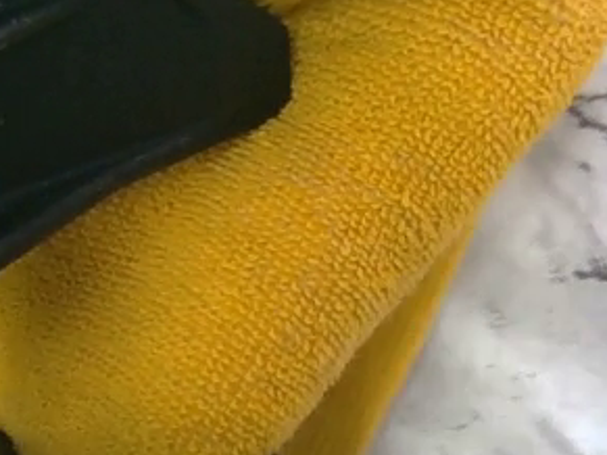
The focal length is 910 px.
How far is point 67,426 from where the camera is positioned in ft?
0.396

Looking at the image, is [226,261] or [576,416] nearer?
[226,261]

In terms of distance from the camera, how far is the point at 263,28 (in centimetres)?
11.9

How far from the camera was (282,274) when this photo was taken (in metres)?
0.121

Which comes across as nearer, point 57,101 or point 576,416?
point 57,101

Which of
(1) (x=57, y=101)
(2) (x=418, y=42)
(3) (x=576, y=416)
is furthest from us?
(3) (x=576, y=416)

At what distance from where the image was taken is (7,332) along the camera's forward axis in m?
0.129

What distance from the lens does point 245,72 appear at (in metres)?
0.119

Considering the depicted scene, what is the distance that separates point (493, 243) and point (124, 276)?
2.37 inches

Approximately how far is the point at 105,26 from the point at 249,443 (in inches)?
2.22

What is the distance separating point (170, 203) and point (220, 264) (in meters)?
0.012

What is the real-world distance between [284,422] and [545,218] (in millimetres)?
54

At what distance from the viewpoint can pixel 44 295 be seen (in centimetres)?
12.8

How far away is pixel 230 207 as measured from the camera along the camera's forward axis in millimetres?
123

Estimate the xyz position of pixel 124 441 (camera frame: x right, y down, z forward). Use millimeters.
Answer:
(-24, 29, 117)

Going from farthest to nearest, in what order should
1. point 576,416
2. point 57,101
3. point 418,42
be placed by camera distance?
1. point 576,416
2. point 418,42
3. point 57,101

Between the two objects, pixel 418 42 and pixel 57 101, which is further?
pixel 418 42

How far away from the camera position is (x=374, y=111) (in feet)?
0.408

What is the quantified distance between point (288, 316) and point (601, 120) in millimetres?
58

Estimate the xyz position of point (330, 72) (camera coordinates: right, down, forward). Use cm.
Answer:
(0.3, -2.0, 12.6)

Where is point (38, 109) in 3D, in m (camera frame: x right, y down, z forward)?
(-0.030, -0.013, 0.102)

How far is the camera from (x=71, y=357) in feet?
0.404

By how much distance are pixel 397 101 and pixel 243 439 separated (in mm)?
49
